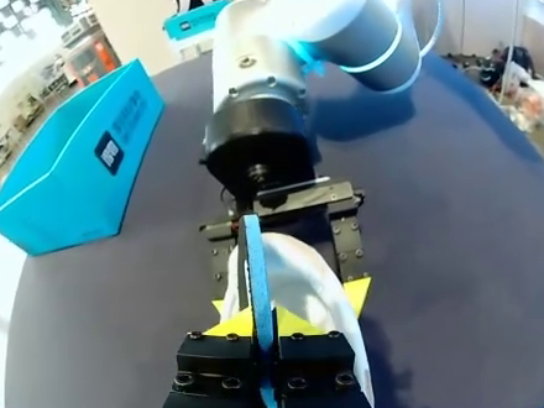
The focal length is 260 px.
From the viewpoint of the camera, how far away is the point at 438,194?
0.25m

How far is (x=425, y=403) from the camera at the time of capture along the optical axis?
0.446 feet

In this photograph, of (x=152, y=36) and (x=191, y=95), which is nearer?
(x=191, y=95)

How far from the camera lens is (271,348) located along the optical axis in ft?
0.30

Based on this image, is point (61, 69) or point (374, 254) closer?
point (374, 254)

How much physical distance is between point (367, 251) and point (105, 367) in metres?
0.32

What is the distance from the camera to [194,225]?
0.31 metres

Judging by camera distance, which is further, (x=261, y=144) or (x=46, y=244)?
(x=46, y=244)

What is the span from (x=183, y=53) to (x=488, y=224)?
64.53 inches

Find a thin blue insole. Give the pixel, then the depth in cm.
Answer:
(255, 263), 10.6 cm

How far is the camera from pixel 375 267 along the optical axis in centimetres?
22.2

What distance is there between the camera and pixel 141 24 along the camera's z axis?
1.67 m

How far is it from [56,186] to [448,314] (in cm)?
44.0

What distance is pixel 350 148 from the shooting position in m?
0.32

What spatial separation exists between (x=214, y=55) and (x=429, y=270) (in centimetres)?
31.1

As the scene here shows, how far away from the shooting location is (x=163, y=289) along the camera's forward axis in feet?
0.86

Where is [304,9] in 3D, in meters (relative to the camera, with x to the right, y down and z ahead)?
(0.032, -0.185, 0.197)

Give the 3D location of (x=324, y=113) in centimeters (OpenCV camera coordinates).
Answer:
(8.0, -13.8, 37.5)
